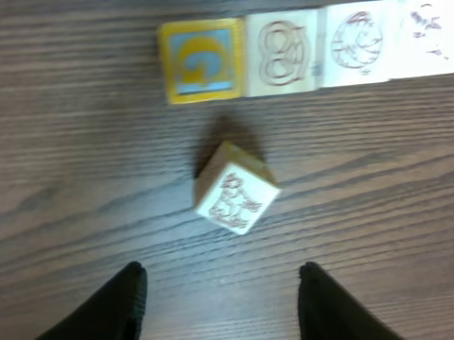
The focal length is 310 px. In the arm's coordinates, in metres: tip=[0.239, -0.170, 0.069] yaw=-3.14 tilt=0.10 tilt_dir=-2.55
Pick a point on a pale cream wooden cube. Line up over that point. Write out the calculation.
Pale cream wooden cube: at (236, 193)
Spot straight below the gripper: (207, 201)
Offset right in the picture ≈ 0.014 m
Offset up in the picture ≈ 0.004 m
Picture right, in the arm's axes = (cos(yaw), sin(yaw)) = (cos(-3.14), sin(-3.14)) = (-1.000, -0.002)
Picture up, in the arm's axes = (-sin(yaw), cos(yaw)) = (0.002, -1.000)
Move = offset right × picture right + offset up × picture up = 0.014 × (-1.000, -0.002) + 0.004 × (0.002, -1.000) = (-0.014, -0.004) m
New position = tip + move = (0.239, -0.170) + (-0.014, -0.004) = (0.225, -0.174) m
Distance to move = √((-0.014)² + (-0.004)²) = 0.015 m
Lined up already (within 0.02 m)? 0.015 < 0.02, so yes
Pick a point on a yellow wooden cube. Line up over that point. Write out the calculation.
Yellow wooden cube: at (200, 42)
Spot straight below the gripper: (207, 201)
Offset right in the picture ≈ -0.002 m
Offset up in the picture ≈ 0.067 m
Picture right, in the arm's axes = (cos(yaw), sin(yaw)) = (cos(-3.14), sin(-3.14)) = (-1.000, -0.002)
Picture up, in the arm's axes = (-sin(yaw), cos(yaw)) = (0.002, -1.000)
Move = offset right × picture right + offset up × picture up = -0.002 × (-1.000, -0.002) + 0.067 × (0.002, -1.000) = (0.002, -0.067) m
New position = tip + move = (0.239, -0.170) + (0.002, -0.067) = (0.241, -0.237) m
Distance to move = √(0.002² + (-0.067)²) = 0.067 m
Lined up already (within 0.02 m)? 0.067 ≥ 0.02, so no
